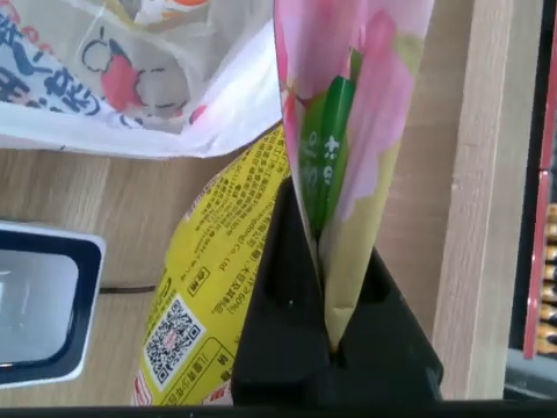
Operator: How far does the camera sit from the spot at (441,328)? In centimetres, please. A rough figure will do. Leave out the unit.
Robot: 25
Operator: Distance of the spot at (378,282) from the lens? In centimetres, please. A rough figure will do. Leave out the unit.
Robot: 8
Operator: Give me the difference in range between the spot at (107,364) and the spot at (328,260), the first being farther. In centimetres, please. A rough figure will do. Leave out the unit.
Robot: 27
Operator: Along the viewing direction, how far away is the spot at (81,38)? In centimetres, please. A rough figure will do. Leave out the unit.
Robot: 29
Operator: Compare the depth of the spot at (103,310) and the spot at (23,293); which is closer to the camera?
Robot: spot at (23,293)
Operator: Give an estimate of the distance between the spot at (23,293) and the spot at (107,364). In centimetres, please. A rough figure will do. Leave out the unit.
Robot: 14
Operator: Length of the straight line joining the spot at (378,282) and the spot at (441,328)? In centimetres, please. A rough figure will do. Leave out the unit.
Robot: 20
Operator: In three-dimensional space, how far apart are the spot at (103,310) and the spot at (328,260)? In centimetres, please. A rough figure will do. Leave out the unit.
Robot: 32
